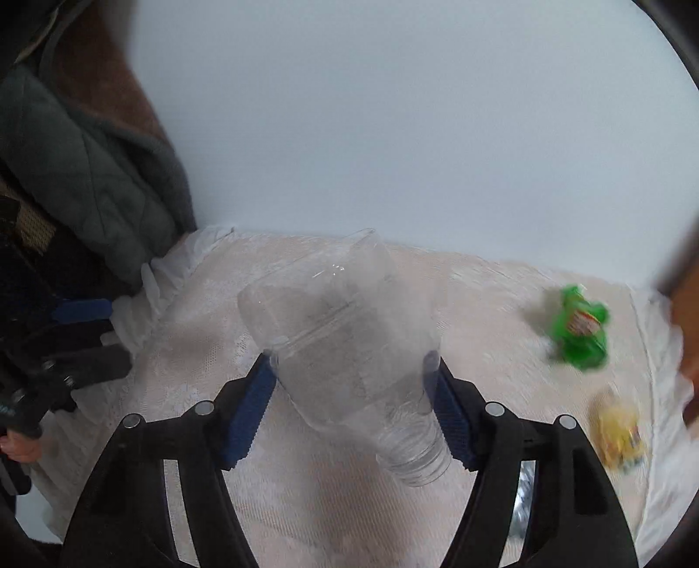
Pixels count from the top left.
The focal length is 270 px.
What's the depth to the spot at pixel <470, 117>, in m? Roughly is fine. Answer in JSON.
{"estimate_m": 0.18}
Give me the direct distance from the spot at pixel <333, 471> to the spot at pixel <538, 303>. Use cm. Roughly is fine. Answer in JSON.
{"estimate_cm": 24}
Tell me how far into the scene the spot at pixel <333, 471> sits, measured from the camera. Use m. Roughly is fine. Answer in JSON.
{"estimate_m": 0.16}
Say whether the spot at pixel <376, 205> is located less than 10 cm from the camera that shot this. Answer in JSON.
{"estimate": false}
